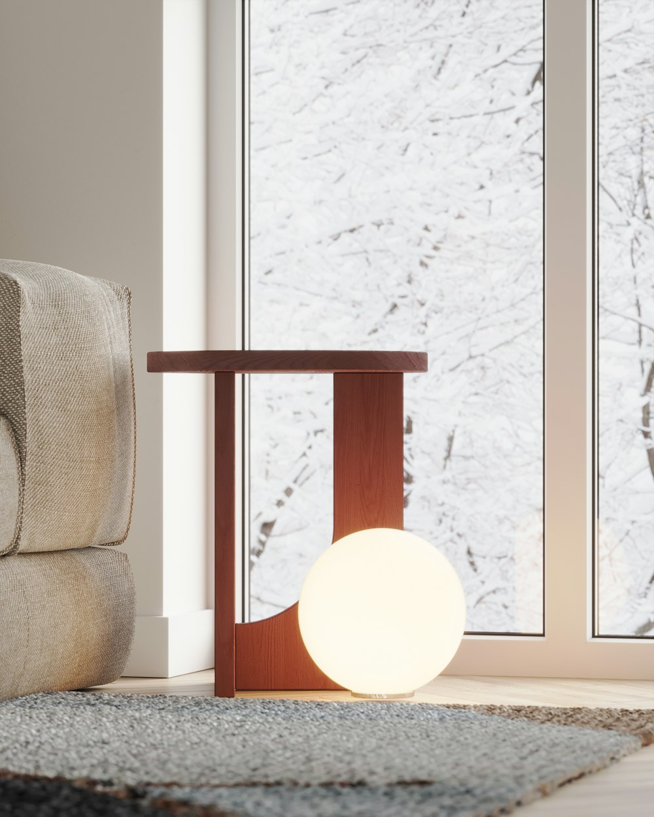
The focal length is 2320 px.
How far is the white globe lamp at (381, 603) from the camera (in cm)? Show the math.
Edges: (381, 527), (381, 698)
Real size ≈ 23.6 cm
Size in the image = 698 − 527 = 171 px
Depth = focal length × real size ÷ size in the image = 2320 × 23.6 ÷ 171 = 320.2 cm
